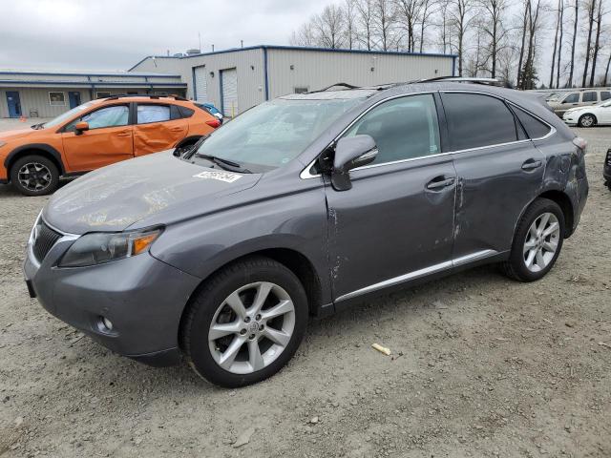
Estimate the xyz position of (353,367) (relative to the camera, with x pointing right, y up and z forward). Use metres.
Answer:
(0.29, -0.85, 3.08)

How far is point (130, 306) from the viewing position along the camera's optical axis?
95.2 inches

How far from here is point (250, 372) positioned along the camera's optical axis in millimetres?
2844

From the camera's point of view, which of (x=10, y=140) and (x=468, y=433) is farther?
(x=10, y=140)

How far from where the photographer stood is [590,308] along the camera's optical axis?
382cm

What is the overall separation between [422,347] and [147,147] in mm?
6927

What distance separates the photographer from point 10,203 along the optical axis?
7.61m

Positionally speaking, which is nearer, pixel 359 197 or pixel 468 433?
pixel 468 433

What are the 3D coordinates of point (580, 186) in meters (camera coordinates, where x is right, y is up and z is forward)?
(2.39, 0.37, 4.38)

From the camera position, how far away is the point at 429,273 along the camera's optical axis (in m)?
3.52

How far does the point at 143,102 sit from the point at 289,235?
23.4ft

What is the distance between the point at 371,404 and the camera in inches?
108

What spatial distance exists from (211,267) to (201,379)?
817 mm

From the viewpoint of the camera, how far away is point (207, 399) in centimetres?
279

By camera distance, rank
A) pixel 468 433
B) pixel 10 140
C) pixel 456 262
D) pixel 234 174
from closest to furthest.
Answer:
pixel 468 433, pixel 234 174, pixel 456 262, pixel 10 140

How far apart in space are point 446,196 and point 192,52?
49715 mm

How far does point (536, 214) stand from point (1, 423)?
152 inches

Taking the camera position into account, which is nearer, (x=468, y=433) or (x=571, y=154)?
(x=468, y=433)

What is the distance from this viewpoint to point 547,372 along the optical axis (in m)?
2.99

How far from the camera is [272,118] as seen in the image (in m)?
3.74

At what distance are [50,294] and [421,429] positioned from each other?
6.67 feet

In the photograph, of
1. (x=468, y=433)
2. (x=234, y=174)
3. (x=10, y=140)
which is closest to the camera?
(x=468, y=433)

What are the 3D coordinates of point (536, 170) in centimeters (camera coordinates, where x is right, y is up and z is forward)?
(180, 46, 396)
